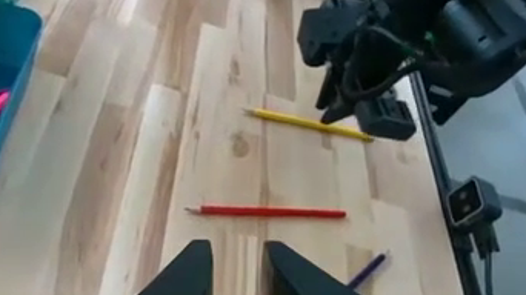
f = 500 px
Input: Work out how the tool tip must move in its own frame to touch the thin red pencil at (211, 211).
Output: 0.1 cm to the right; 13.6 cm down; 34.2 cm forward
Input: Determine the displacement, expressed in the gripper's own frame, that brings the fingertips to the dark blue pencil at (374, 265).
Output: 16.4 cm to the right; 19.5 cm down; 34.2 cm forward
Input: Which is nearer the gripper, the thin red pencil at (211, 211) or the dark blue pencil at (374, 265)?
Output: The thin red pencil
